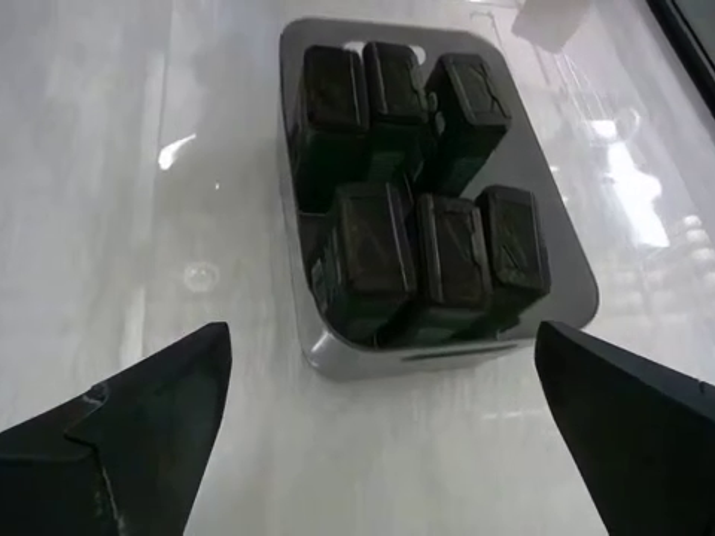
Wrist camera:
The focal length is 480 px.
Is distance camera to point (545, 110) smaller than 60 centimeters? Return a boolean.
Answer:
True
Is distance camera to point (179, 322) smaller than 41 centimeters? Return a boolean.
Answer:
True
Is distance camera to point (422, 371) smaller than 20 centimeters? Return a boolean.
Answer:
False
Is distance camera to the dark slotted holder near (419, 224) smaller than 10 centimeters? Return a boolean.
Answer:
False
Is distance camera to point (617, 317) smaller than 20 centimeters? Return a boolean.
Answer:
False
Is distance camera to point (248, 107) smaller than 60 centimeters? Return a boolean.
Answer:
True
